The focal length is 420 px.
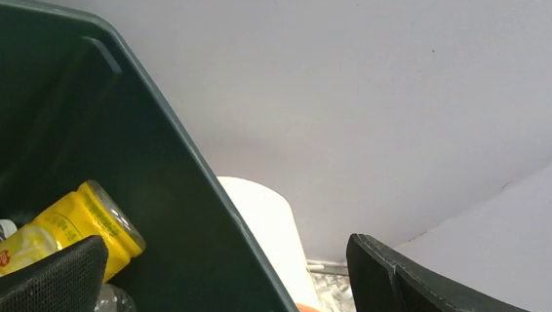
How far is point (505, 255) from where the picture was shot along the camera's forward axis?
0.982m

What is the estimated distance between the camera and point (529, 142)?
2.749 ft

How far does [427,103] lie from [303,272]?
0.308 meters

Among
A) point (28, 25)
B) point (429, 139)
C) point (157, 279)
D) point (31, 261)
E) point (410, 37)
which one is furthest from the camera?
point (429, 139)

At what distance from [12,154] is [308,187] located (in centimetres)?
46.1

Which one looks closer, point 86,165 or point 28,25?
point 28,25

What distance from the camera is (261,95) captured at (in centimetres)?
50.1

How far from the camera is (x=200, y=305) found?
0.312 metres

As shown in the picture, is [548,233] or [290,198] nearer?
[290,198]

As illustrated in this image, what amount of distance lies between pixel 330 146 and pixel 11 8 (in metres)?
0.451

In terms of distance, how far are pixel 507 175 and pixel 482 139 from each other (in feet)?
0.799

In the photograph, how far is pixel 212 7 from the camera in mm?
387

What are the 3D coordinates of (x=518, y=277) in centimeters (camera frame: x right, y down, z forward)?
(53.6, 27.1, 95.3)

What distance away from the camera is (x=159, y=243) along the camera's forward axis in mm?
326

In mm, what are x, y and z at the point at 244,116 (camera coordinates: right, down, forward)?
(-40, -48, 522)

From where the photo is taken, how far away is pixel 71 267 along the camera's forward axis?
114mm

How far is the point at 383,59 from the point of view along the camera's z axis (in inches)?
20.26

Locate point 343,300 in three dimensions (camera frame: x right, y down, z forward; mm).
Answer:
(160, 344, 990)

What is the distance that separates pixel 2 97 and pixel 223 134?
0.261m

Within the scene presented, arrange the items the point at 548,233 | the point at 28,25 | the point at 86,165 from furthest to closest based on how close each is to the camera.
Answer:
the point at 548,233 > the point at 86,165 > the point at 28,25

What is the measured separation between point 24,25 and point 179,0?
5.17 inches

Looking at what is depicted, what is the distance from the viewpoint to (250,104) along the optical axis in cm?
50.9

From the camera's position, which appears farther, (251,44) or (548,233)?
(548,233)
